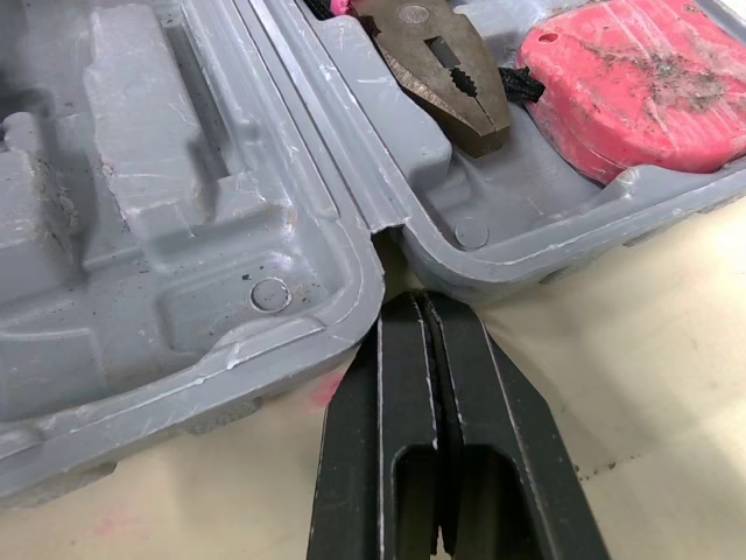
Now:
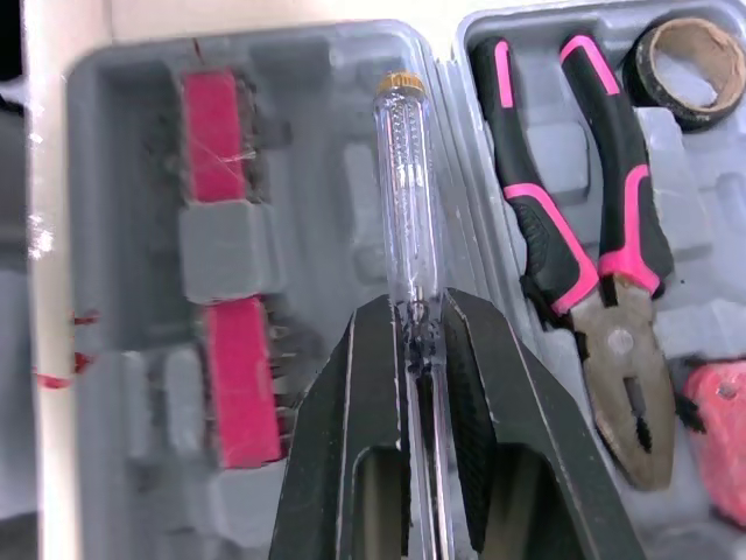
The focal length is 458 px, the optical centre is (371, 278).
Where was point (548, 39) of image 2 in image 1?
out of view
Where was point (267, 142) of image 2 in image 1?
out of view
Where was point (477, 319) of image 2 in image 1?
on the gripper
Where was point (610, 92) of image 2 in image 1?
out of view
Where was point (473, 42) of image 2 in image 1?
out of view
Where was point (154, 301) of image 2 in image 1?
out of view
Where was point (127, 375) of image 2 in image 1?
out of view
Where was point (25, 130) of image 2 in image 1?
out of view
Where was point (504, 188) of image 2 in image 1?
out of view
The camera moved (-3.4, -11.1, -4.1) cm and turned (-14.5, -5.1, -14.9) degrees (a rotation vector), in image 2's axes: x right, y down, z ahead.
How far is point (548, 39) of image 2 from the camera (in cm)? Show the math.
In image 1: out of view, so can't triangulate
Depth ≈ 16.3 cm
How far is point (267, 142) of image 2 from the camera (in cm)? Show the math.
In image 1: out of view, so can't triangulate
Depth ≈ 15.8 cm
